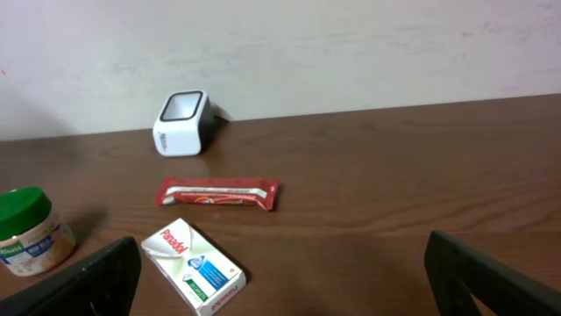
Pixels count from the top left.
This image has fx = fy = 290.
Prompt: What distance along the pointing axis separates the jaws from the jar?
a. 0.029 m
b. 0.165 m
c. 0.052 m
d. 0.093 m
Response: b.

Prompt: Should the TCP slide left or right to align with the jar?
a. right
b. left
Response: b.

